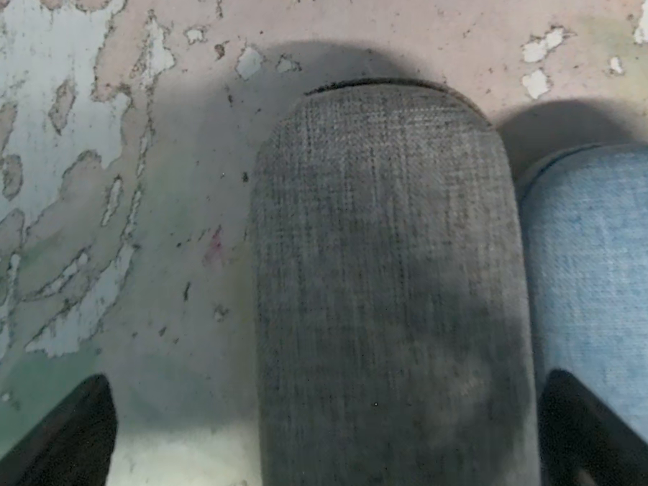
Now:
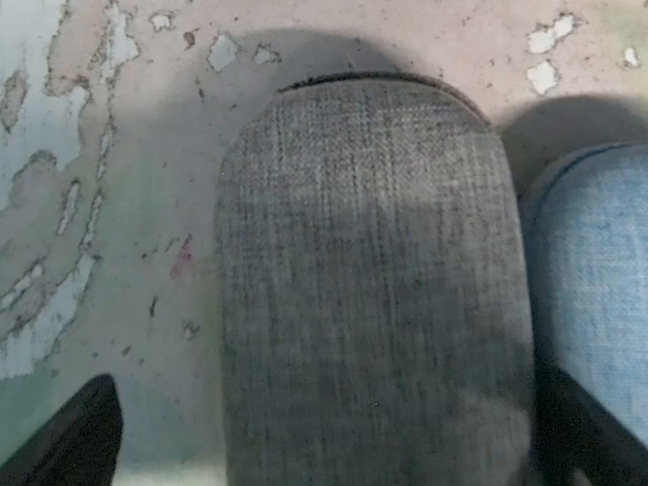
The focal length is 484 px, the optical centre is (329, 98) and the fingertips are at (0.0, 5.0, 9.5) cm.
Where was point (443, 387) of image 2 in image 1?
[450, 352]
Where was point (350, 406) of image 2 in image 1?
[368, 366]
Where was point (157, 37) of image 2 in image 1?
[191, 49]
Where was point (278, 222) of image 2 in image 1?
[307, 206]
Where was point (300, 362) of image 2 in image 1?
[326, 328]
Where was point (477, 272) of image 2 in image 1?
[479, 251]
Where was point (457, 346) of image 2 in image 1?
[462, 315]
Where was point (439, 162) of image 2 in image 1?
[447, 156]
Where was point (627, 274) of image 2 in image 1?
[598, 261]
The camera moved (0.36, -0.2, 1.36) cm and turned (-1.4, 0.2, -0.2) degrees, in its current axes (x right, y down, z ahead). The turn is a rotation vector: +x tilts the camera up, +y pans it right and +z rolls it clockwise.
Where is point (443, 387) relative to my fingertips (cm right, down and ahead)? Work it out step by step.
Same point in image 1: (450, 352)
Lens distortion: small
Without the rotation = (450, 352) rotated by (1.4, -0.2, 0.2) degrees = (446, 337)
Shift in y = 337 − 387 = -50 px
Pixels from centre = 337 − 98 = 239 px
Depth = (focal length × move down − pixels from centre × move ahead) ÷ shift = (484 × (-0.2) − 239 × 1.36) ÷ (-50) = (-96.8 − 325.04) ÷ (-50) = -421.84 ÷ (-50) = 8.4 cm
Right of the camera ≈ 2.0 cm
Down from the camera ≈ 4.7 cm
Offset = (right, down, depth) − fingertips = (2.0, 4.7, 8.4) − (0.0, 5.0, 9.5) = (2.0, -0.3, -1.1) cm
Would the fingertips close on that exact spot? yes
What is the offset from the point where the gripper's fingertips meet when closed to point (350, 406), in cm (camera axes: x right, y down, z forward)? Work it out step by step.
Same point in image 1: (368, 366)
Lens distortion: small
Without the rotation = (368, 366) rotated by (1.4, -0.2, 0.2) degrees = (365, 351)
Shift in y = 351 − 406 = -55 px
Pixels from centre = 351 − 98 = 253 px
Depth = (focal length × move down − pixels from centre × move ahead) ÷ shift = (484 × (-0.2) − 253 × 1.36) ÷ (-55) = (-96.8 − 344.08) ÷ (-55) = -440.88 ÷ (-55) = 8.0 cm
Right of the camera ≈ 0.4 cm
Down from the camera ≈ 4.8 cm
Offset = (right, down, depth) − fingertips = (0.4, 4.8, 8.0) − (0.0, 5.0, 9.5) = (0.4, -0.2, -1.5) cm
Would the fingertips close on that exact spot? yes
